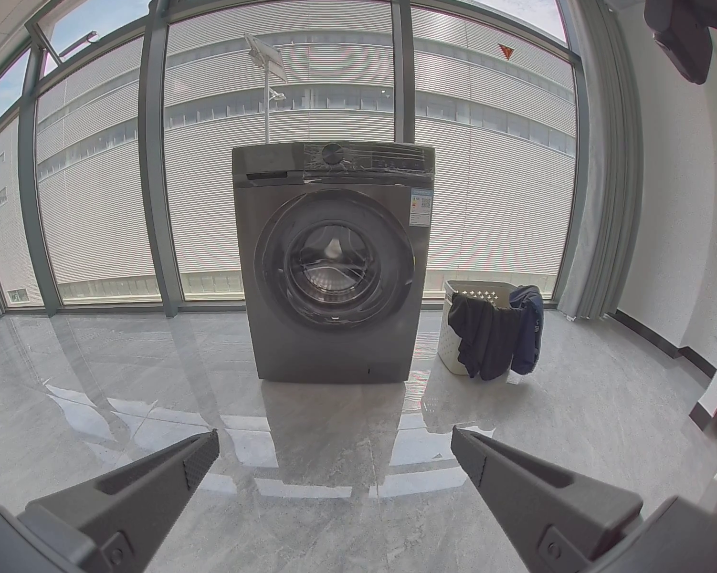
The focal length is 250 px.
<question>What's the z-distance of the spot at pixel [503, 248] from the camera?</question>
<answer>Roughly 66.4 in.</answer>
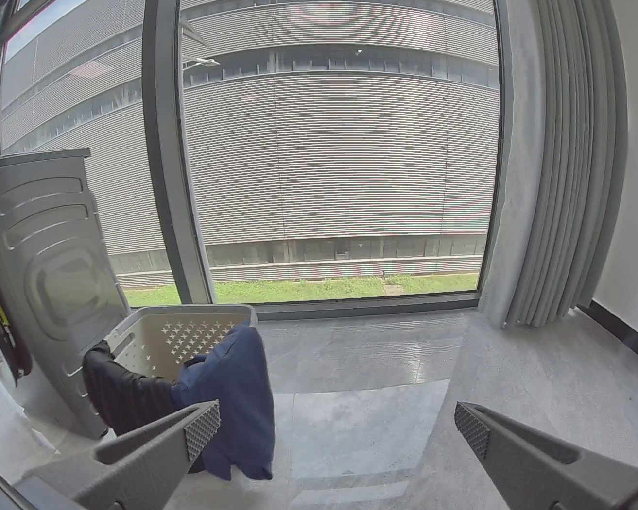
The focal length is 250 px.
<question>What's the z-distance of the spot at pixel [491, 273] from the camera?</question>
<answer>Roughly 39.1 in.</answer>
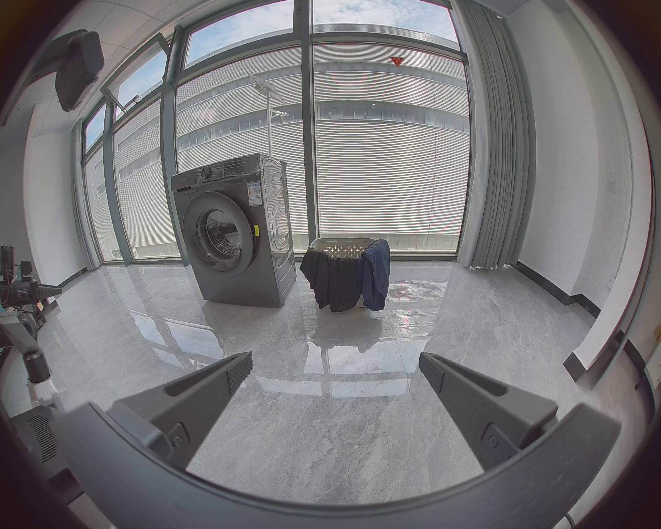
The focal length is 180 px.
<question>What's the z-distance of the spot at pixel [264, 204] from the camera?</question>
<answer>Roughly 30.9 in.</answer>
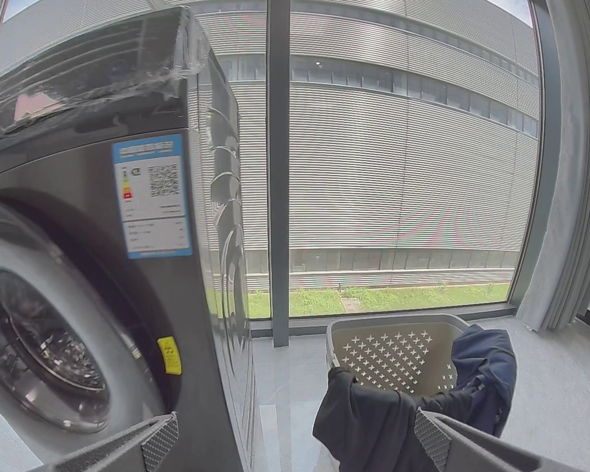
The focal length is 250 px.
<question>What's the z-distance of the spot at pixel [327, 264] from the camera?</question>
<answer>Roughly 44.4 in.</answer>
